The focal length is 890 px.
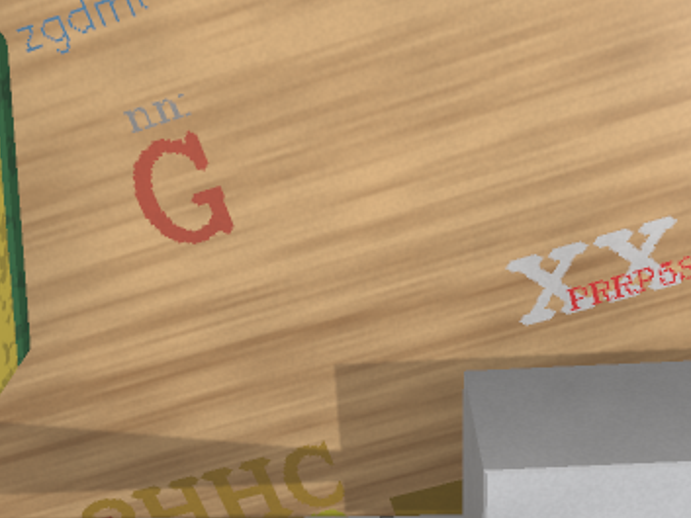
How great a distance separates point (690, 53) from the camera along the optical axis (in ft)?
0.474

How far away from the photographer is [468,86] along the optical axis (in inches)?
5.80

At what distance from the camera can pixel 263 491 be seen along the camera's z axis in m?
0.180

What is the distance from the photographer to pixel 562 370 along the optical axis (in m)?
0.166

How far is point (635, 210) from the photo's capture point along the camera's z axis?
155mm

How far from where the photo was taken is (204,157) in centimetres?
15.3

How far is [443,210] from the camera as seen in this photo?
0.156 meters

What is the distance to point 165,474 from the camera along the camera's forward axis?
17.9cm
